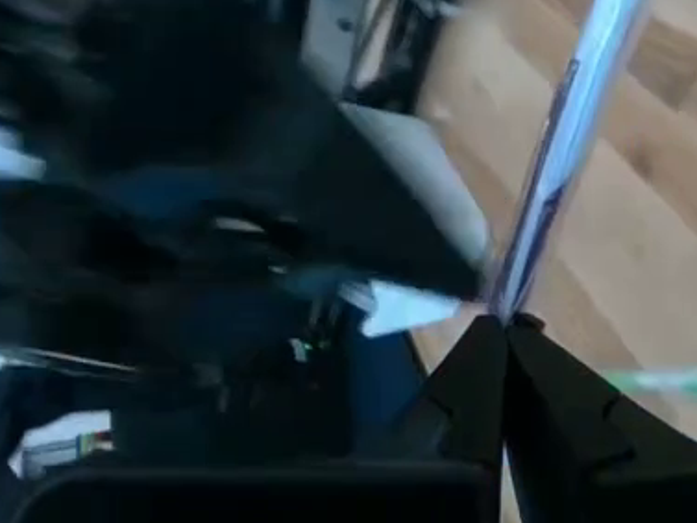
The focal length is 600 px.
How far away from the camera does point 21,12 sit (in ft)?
0.433

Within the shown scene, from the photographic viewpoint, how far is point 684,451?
0.057 m

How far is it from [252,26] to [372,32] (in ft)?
1.961

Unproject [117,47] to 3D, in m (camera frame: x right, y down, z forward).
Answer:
(-0.049, -0.047, 0.137)

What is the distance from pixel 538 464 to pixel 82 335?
0.150m

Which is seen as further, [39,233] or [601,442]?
[39,233]

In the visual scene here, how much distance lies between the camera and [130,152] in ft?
0.462

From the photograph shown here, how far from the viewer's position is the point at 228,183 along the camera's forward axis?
142mm

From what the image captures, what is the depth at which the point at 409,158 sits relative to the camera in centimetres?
53.4

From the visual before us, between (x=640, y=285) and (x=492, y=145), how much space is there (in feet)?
0.623

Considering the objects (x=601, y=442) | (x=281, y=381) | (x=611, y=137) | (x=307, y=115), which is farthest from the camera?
(x=281, y=381)

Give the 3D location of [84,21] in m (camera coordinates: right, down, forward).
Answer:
(-0.055, -0.051, 0.136)

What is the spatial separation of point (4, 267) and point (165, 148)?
0.211 ft

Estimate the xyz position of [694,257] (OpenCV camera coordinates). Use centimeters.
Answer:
(18.9, -0.2, 30.3)

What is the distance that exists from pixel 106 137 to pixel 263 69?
3.7cm

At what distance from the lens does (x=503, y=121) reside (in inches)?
18.44

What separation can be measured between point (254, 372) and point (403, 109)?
462 millimetres

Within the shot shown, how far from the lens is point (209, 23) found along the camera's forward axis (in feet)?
0.455

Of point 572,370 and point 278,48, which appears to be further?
point 278,48

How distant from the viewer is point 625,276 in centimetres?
35.3

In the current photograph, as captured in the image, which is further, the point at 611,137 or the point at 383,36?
the point at 383,36

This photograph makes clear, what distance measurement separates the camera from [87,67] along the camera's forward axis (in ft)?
0.451

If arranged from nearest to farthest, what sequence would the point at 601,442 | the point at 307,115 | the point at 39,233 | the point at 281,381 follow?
the point at 601,442 → the point at 307,115 → the point at 39,233 → the point at 281,381
